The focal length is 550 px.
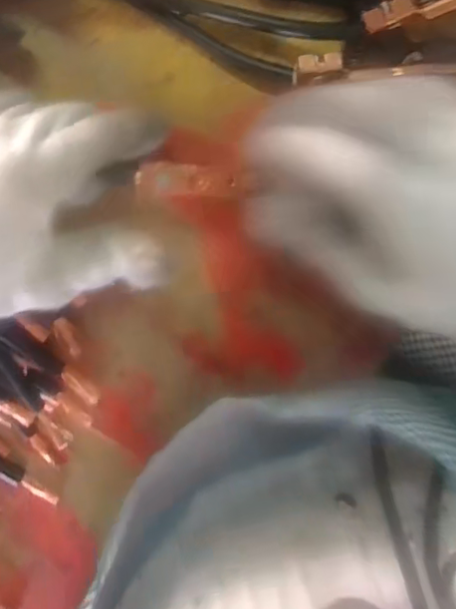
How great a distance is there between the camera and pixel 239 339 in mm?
331

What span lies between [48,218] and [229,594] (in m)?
0.165

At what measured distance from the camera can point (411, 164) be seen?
0.672 feet

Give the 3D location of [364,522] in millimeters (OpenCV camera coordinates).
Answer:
(56, 87, 283)

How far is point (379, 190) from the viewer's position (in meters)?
0.207

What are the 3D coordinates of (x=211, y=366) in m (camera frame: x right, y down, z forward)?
(-0.012, 0.030, 0.334)

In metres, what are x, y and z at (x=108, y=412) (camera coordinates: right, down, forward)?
(-0.071, 0.056, 0.335)

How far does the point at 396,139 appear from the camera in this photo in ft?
0.664

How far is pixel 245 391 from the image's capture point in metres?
0.336

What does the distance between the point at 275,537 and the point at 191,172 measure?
0.165 metres

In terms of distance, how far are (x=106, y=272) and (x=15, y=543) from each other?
20.5 centimetres

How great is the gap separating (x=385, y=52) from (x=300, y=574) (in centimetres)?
24.0

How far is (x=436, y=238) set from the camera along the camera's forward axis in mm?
222

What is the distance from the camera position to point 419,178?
0.681ft

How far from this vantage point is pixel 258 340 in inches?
13.08

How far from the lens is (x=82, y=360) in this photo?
323 mm
